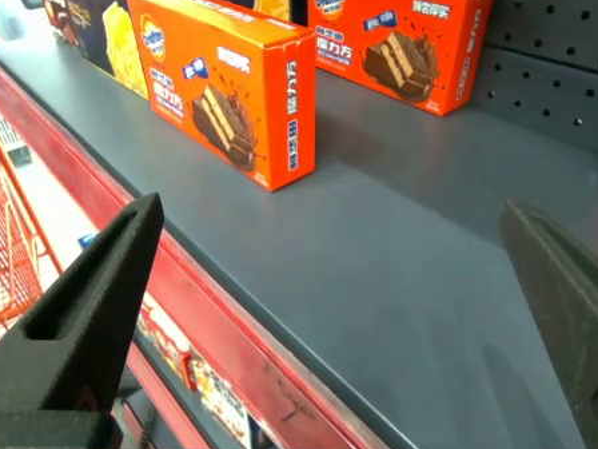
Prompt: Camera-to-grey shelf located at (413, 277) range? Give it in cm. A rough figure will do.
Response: 27 cm

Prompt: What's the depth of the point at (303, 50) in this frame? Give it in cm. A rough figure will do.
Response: 29 cm

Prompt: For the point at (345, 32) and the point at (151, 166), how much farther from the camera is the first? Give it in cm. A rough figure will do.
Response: 11 cm

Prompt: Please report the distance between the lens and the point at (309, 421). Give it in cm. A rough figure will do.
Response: 23 cm

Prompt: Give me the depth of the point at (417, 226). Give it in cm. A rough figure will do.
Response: 30 cm

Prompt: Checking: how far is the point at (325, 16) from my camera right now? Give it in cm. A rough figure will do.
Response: 48 cm

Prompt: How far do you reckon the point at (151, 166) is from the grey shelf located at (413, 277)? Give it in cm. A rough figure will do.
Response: 22 cm

